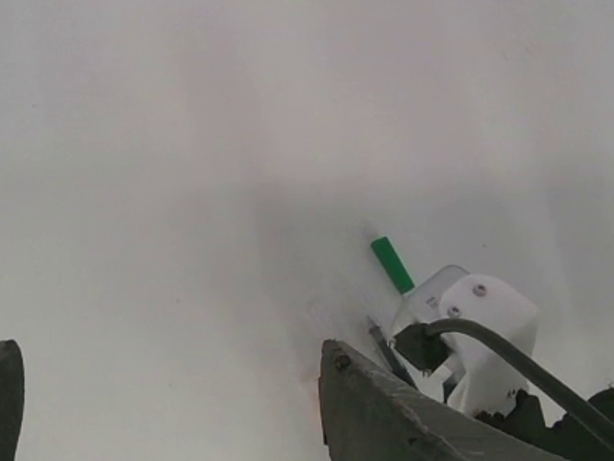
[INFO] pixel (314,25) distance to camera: 51cm
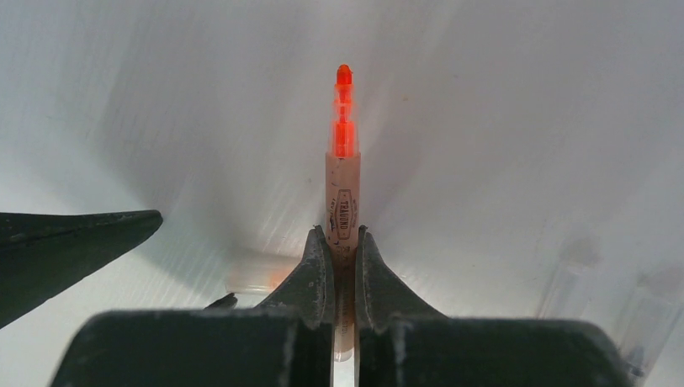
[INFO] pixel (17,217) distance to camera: 11cm
